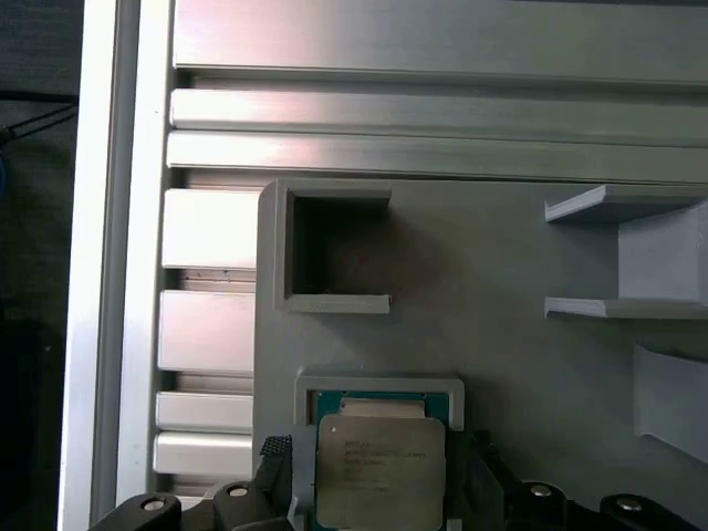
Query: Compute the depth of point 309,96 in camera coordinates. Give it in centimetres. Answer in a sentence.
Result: The distance between the lens and point 309,96 is 17.1 cm.
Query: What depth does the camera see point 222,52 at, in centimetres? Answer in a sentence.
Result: The distance between the lens and point 222,52 is 17.2 cm.
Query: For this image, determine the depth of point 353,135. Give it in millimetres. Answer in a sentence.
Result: From the viewpoint of this photo, point 353,135 is 171 mm away.
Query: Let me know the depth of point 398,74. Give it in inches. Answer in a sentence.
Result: Relative to the camera, point 398,74 sits at a depth of 6.7 in.
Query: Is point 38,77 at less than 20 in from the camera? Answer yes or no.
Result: No
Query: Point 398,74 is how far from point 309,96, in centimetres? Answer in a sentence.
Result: Point 309,96 and point 398,74 are 3.6 cm apart.
